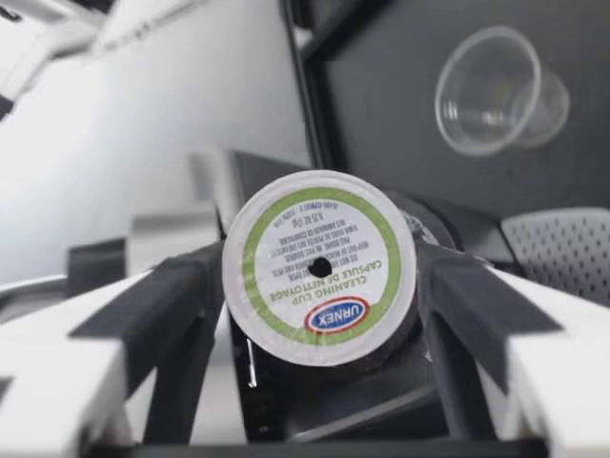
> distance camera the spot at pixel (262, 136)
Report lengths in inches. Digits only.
30.7
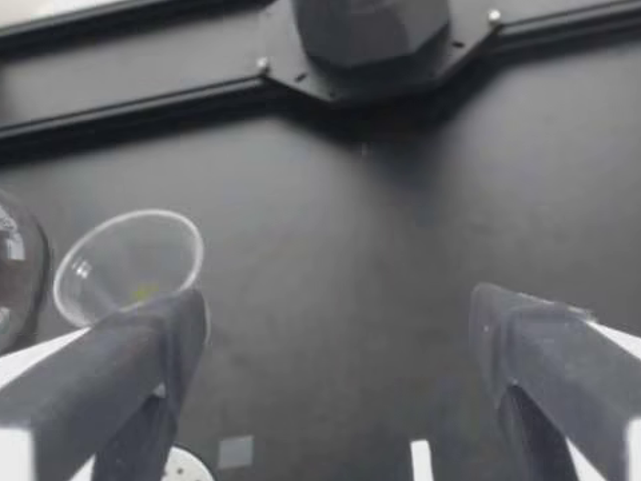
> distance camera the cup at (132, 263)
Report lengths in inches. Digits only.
21.9
